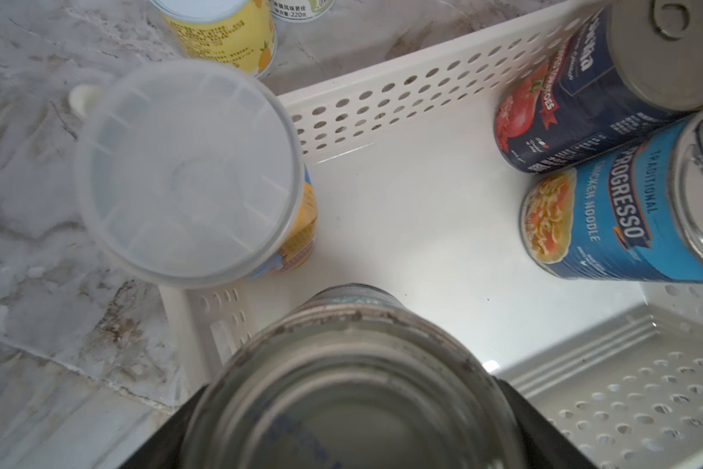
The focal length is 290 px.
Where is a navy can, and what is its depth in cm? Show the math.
Position in the image: (649, 62)
Endpoints: (575, 33), (658, 127)
Span in the image = √((658 − 575)² + (127 − 33)²) = 125 px
Actual span ≈ 6.4 cm
Depth = focal length × actual span ÷ span in the image = 290 × 6.4 ÷ 125 = 14.8 cm
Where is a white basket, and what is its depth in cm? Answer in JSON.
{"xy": [420, 192], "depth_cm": 23.6}
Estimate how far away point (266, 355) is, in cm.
6.6
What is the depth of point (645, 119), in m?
0.150
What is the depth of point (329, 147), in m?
0.220
